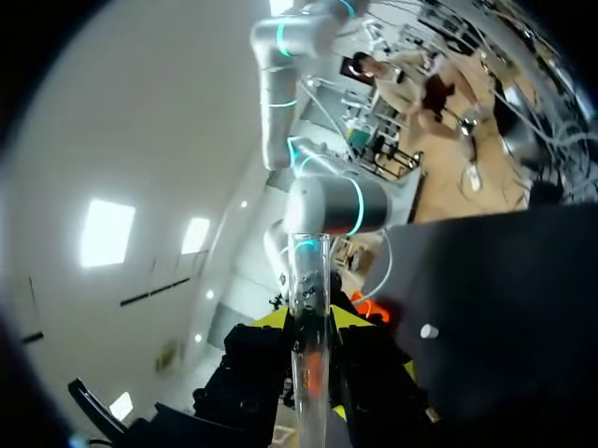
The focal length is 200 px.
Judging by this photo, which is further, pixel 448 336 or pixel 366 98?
pixel 366 98

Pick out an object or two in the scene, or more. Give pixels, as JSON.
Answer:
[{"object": "clear test tube", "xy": [312, 307]}]

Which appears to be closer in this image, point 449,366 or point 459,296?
point 449,366

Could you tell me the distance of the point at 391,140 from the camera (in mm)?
3652

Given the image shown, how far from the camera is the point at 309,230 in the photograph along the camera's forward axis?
0.30 meters

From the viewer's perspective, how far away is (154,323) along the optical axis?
216.2 cm

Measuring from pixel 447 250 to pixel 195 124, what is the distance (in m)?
2.50

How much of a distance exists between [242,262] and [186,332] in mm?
2438

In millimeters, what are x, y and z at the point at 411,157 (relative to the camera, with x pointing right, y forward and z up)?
(1301, 2141, 975)

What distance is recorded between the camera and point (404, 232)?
0.53 metres

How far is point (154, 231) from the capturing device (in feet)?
5.97

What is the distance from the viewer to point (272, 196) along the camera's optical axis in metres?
5.28

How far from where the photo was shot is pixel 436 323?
0.26m

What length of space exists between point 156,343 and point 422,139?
5.37 m

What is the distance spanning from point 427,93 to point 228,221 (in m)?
3.96

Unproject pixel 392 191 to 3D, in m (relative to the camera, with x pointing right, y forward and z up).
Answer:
(1.046, 2.280, 0.526)

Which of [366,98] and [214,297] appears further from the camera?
[214,297]

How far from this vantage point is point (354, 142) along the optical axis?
241.0 cm
